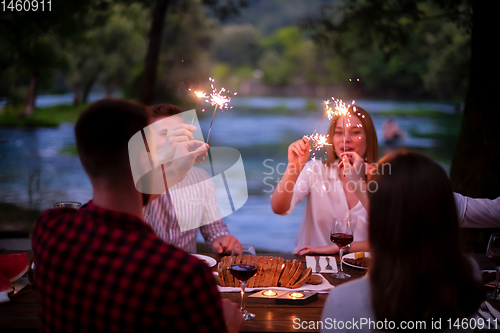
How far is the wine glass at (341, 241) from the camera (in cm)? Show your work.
Edges: (343, 218), (338, 278)
True size: about 30.6 cm
Apparent size = sqrt((343 - 338)^2 + (278 - 218)^2) = 60 px
Focal length: about 410 px
Distance = focal length * true size / apparent size = 410 * 30.6 / 60 = 209.1 cm
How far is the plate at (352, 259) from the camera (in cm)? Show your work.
Edges: (342, 257), (370, 257)
True size: about 15.6 cm
Apparent size = 370 - 342 = 28 px
Distance = focal length * true size / apparent size = 410 * 15.6 / 28 = 228.4 cm
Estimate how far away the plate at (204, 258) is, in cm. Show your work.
Edges: (192, 254), (212, 267)
True size: about 13.1 cm
Apparent size = sqrt((212 - 192)^2 + (267 - 254)^2) = 24 px
Distance = focal length * true size / apparent size = 410 * 13.1 / 24 = 223.8 cm
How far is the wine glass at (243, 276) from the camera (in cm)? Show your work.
Edges: (250, 245), (246, 320)
True size: about 29.6 cm
Apparent size = sqrt((250 - 246)^2 + (320 - 245)^2) = 75 px
Distance = focal length * true size / apparent size = 410 * 29.6 / 75 = 161.8 cm
